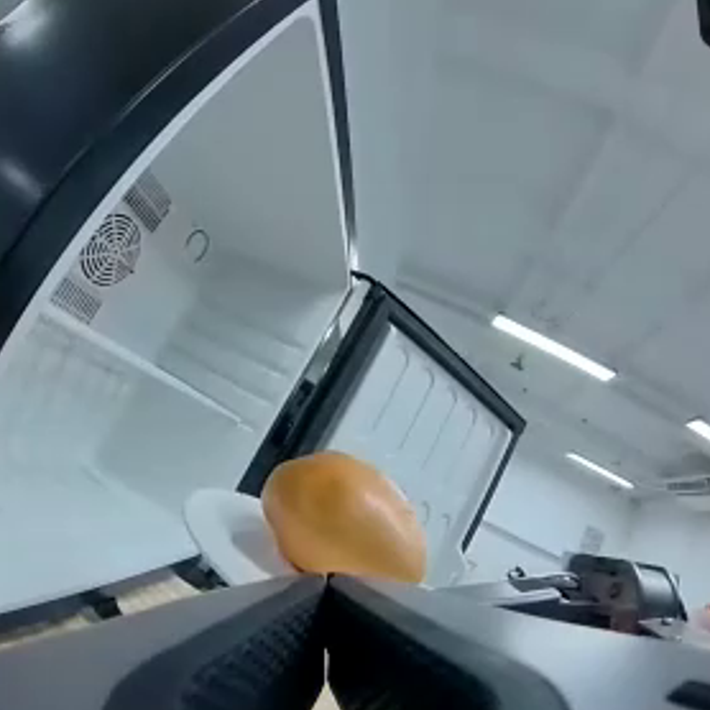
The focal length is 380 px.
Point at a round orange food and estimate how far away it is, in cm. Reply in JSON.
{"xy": [333, 512], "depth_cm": 18.8}
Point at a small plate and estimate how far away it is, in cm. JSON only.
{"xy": [231, 535], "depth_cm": 18.3}
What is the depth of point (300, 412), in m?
0.503
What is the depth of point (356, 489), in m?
0.196
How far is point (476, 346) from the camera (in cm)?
504.3
